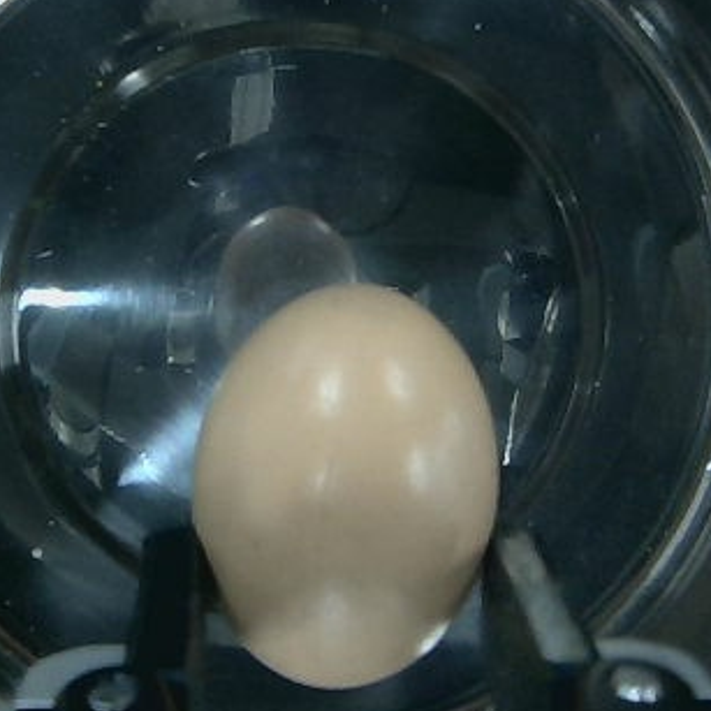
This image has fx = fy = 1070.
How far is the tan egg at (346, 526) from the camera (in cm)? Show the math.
Real span ~ 5.3 cm
Edges: (346, 286), (346, 686)
Span in pixels = 686 - 286 = 400 px
Distance = focal length * real span / span in pixels = 1070 * 5.3 / 400 = 14.2 cm
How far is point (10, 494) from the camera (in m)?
0.238
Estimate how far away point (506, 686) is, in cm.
14.0
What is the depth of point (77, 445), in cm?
24.6
